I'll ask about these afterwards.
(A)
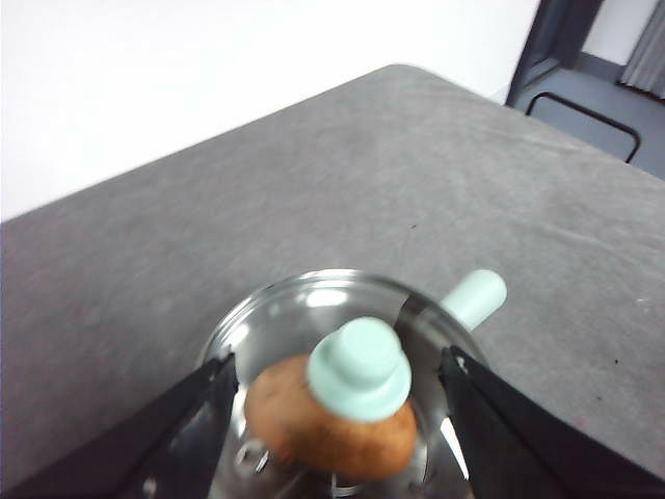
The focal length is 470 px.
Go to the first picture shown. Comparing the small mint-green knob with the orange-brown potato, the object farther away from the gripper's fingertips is the orange-brown potato.
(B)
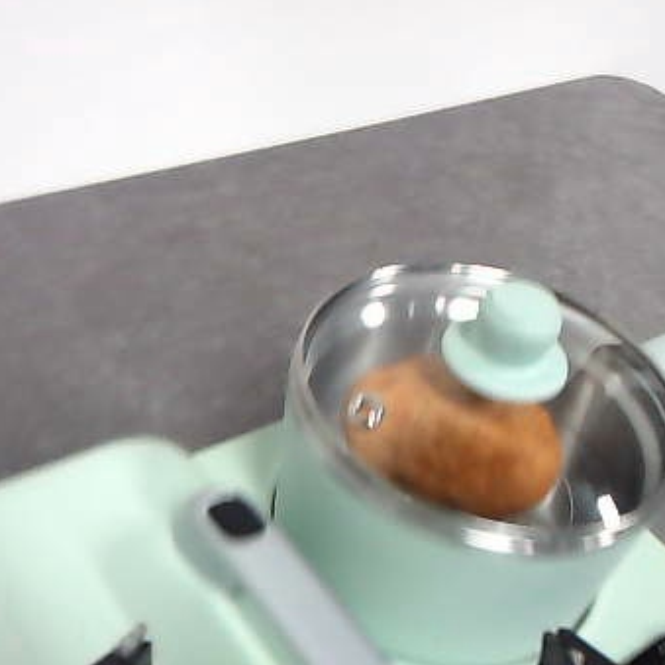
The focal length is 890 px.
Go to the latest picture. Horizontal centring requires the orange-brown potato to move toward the left.
